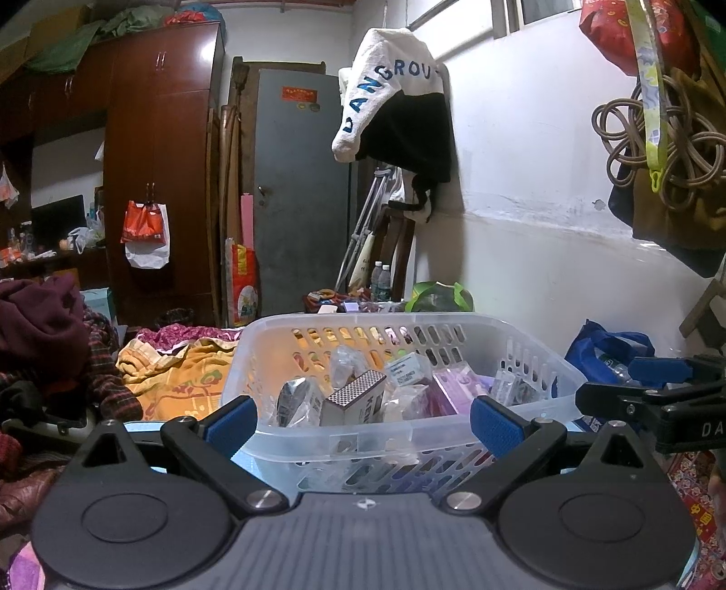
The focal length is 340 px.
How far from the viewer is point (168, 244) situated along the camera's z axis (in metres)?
1.93

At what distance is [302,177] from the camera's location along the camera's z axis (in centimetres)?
242.0

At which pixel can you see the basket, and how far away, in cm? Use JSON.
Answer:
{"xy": [522, 359], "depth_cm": 32.7}

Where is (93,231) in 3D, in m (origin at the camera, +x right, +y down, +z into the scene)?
(-1.959, -0.659, 1.818)

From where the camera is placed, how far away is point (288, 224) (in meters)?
2.52

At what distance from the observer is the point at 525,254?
3.043 ft

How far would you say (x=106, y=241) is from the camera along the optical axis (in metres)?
1.79

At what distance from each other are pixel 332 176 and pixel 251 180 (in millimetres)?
642

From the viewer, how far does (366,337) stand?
362 mm

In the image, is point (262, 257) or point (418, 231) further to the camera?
point (262, 257)

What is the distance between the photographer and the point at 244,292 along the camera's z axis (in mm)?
2430

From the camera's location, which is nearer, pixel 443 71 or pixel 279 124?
pixel 443 71

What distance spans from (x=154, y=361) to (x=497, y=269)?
46.44 inches

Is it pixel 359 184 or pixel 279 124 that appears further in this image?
pixel 359 184

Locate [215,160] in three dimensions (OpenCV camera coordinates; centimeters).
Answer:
(-106.2, -116.5, 208.2)

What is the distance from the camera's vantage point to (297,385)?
0.806ft

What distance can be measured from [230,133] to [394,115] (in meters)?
1.73

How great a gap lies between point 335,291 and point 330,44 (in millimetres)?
2237

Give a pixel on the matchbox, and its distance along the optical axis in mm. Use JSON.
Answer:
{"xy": [356, 397], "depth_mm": 201}
